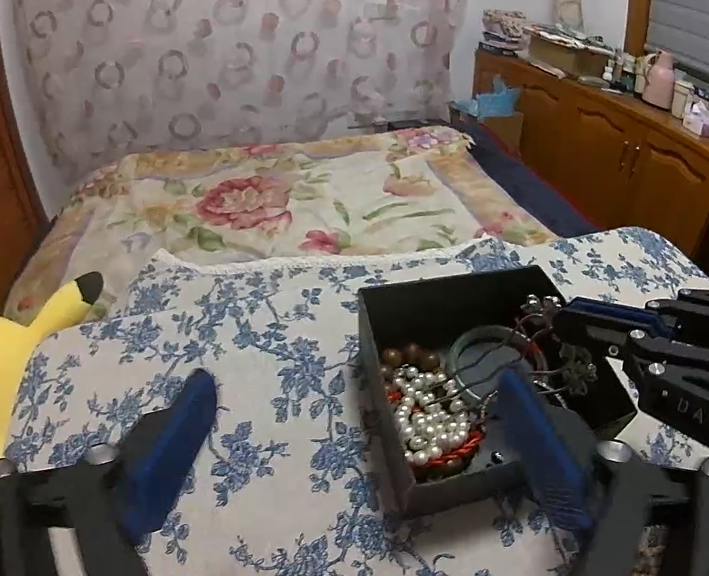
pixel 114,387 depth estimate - 24.6 centimetres
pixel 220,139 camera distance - 184.5 centimetres
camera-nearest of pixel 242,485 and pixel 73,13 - pixel 242,485
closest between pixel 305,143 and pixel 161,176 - pixel 161,176
